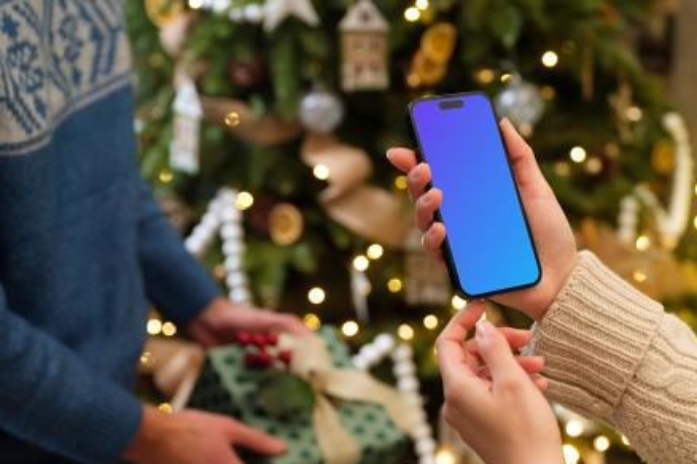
For this image, determine the depth of the smartphone at (475, 194). Roughly is fine. -> 92 cm
Which object lies further away from the lens, the house-shaped ornament at (185, 129) or the spot at pixel (653, 421)? -> the house-shaped ornament at (185, 129)
I want to know how far the spot at pixel (271, 396) is from the camera. Roughly is fine. -> 113 cm
What is the depth value of the spot at pixel (59, 380)? Roughly is fine. -> 100 cm
Estimate how far from the lens the spot at pixel (610, 116) is. Roughly is fine. -> 162 cm
distance from the smartphone at (475, 194) to the house-shaped ornament at (185, 129)? Roughly is fine. -> 67 cm
Based on this photo, what's the distance between the spot at pixel (610, 116) and the spot at pixel (653, 421)? Roughly is fine. -> 75 cm
Find the distance between the spot at pixel (59, 380) and the spot at pixel (271, 396). Roughly is fine. -> 20 cm
